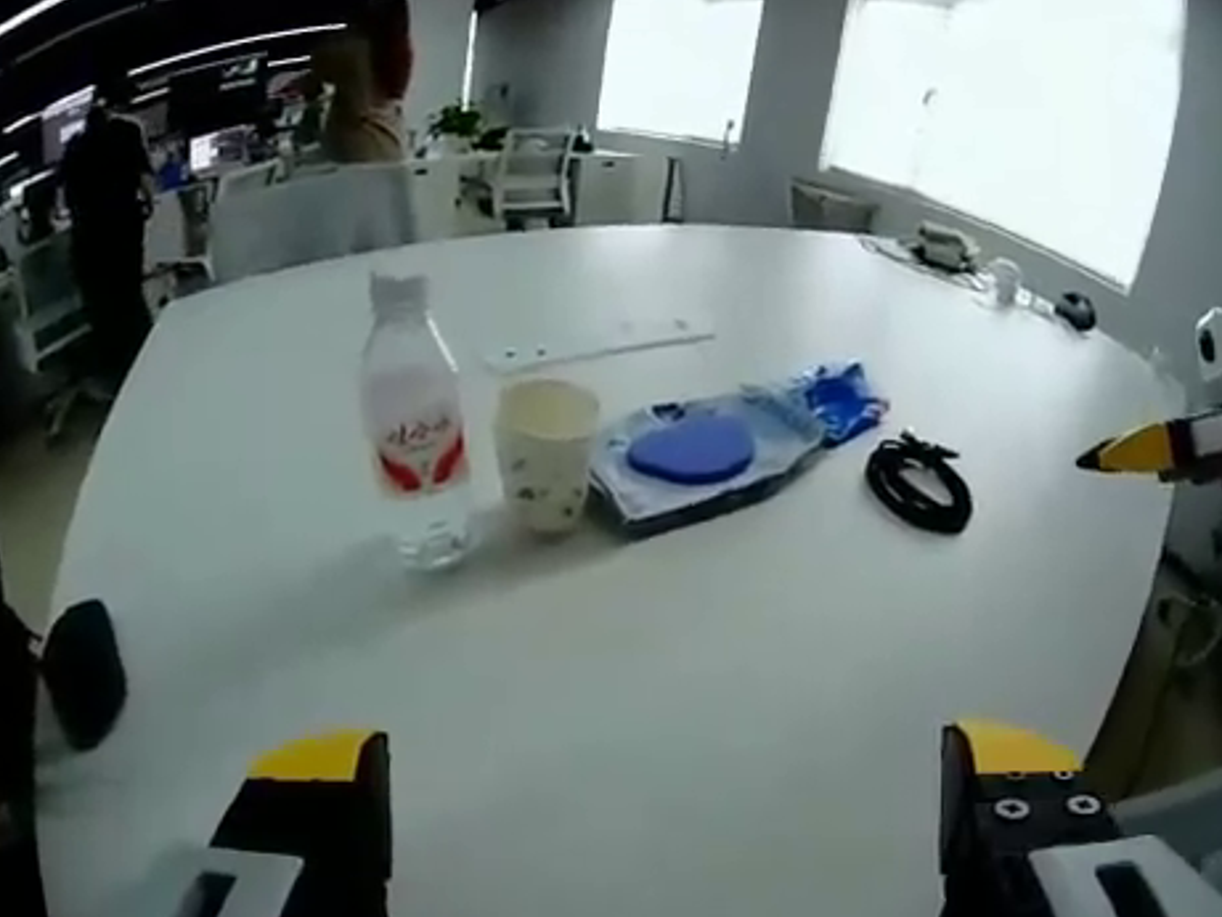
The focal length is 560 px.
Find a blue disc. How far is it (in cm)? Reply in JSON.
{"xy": [706, 449], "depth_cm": 44.3}
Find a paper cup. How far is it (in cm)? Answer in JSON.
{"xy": [547, 417], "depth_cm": 34.7}
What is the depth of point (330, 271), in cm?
77.7
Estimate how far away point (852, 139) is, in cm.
240.3
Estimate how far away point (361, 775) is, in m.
0.08
